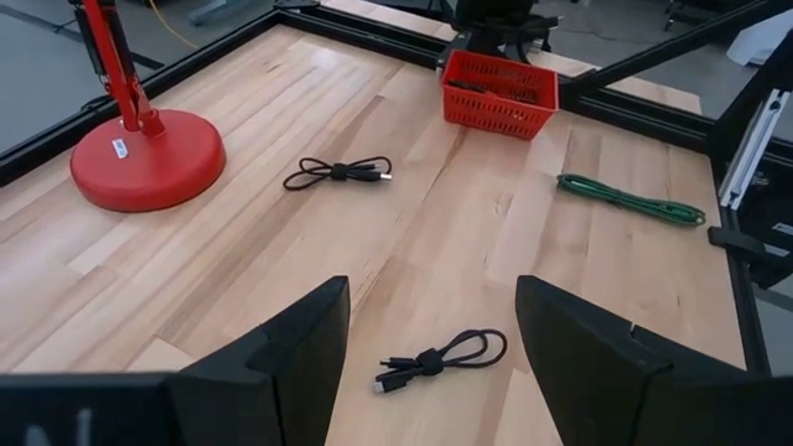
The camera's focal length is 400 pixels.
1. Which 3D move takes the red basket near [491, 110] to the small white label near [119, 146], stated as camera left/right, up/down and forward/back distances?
Left: 420 millimeters / down: 67 millimeters / back: 102 millimeters
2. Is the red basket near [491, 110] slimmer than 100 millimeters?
No
